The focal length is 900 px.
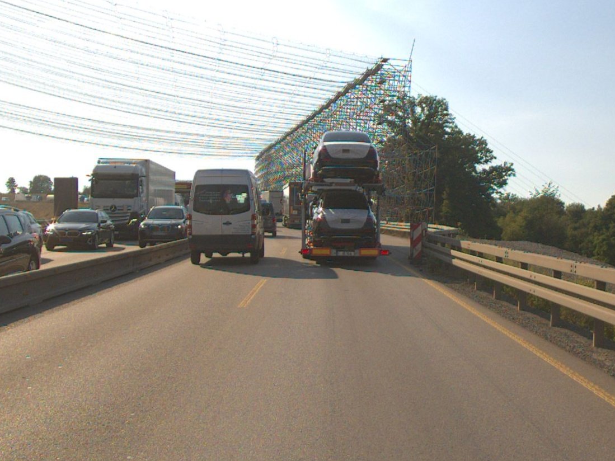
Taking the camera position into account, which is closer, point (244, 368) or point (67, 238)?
point (244, 368)

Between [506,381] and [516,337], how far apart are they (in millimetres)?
3077

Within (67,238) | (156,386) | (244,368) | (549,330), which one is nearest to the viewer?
(156,386)

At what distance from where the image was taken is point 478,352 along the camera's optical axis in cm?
1001

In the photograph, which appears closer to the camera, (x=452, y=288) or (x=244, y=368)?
(x=244, y=368)

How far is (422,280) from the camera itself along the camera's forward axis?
20.6 meters

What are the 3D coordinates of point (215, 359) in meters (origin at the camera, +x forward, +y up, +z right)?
(9.54, -1.28, -0.96)

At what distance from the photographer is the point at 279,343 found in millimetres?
10744

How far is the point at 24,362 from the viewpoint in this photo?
9.56 metres

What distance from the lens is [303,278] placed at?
840 inches

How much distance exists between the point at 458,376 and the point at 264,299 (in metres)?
7.95

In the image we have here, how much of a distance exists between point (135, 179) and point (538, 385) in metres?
39.3

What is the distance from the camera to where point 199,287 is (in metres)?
18.6

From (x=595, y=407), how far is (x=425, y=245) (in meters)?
21.5

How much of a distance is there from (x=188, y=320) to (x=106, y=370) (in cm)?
389

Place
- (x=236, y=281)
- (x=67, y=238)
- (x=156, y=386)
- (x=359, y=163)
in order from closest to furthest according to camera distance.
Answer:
(x=156, y=386) < (x=236, y=281) < (x=359, y=163) < (x=67, y=238)

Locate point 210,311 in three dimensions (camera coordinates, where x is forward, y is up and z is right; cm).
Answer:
(1414, -119, -149)

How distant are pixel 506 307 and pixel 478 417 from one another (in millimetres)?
8424

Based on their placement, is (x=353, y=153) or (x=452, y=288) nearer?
(x=452, y=288)

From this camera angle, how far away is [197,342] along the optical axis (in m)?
10.8

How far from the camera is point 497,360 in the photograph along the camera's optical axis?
9409mm

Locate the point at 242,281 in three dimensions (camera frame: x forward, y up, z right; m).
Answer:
(20.30, -1.07, -1.44)

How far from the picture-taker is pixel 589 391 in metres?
7.78
